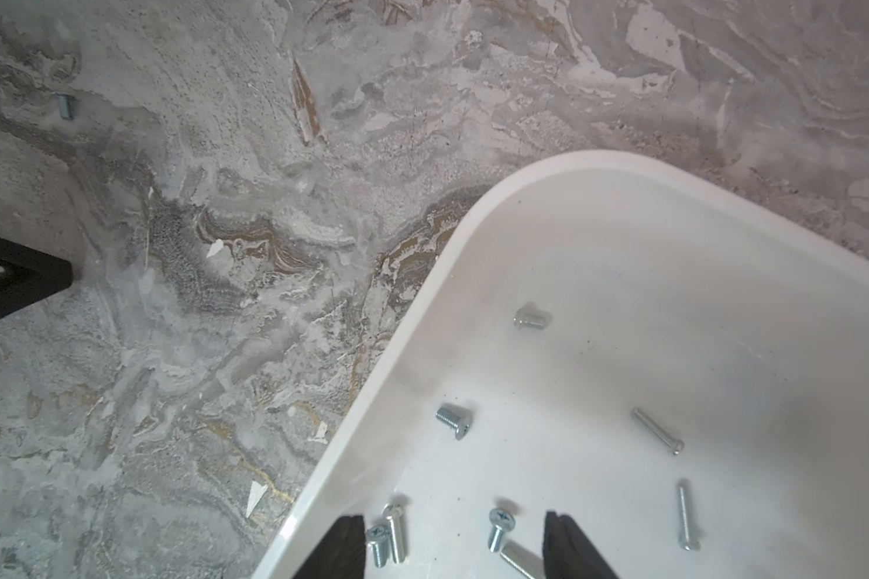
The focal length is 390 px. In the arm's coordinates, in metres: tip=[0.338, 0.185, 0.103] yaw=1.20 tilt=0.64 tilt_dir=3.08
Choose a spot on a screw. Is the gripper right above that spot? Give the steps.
Screw: pixel (392, 513)
Spot straight below the gripper: (502, 457)
Offset right in the image ≈ -0.053 m
Offset up in the image ≈ -0.026 m
Image right, in the arm's axes = (cos(yaw), sin(yaw)) = (cos(1.20), sin(1.20)) = (0.362, 0.932)
Image up, in the arm's axes = (-sin(yaw), cos(yaw)) = (-0.932, 0.362)
Move = offset right * image right + offset up * image up = -0.053 * (0.362, 0.932) + (-0.026) * (-0.932, 0.362) = (0.005, -0.059) m
Target = tip + move = (0.338, 0.185) + (0.005, -0.059) = (0.343, 0.126) m
Distance to move = sqrt(0.005^2 + (-0.059)^2) = 0.059 m
Lined up (within 0.02 m)? 0.059 >= 0.02, so no
